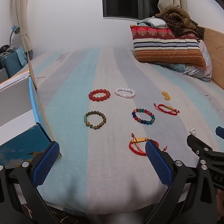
- Which has the larger distance to the camera, the spot at x=79, y=201 or the spot at x=164, y=84?
- the spot at x=164, y=84
- depth from camera for the spot at x=57, y=38
- around 92.9 cm
- From this vantage point, how far off is the spot at x=143, y=134?
- around 25.9 cm
